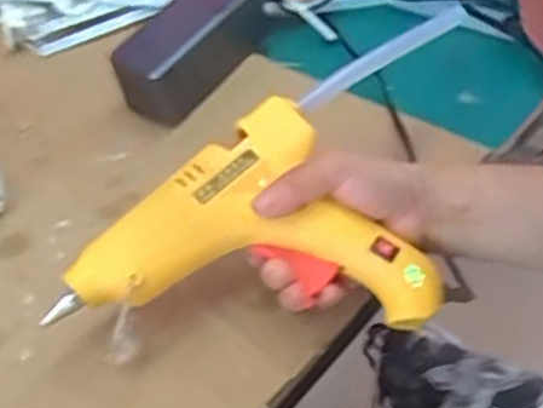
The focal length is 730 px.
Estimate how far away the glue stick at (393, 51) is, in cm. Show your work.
Edges: (297, 106), (464, 9)
Physical size: about 12.2 cm
Apparent size = sqrt((464 - 297)^2 + (106 - 9)^2) = 193 px
Depth = focal length * physical size / apparent size = 730 * 12.2 / 193 = 46.1 cm
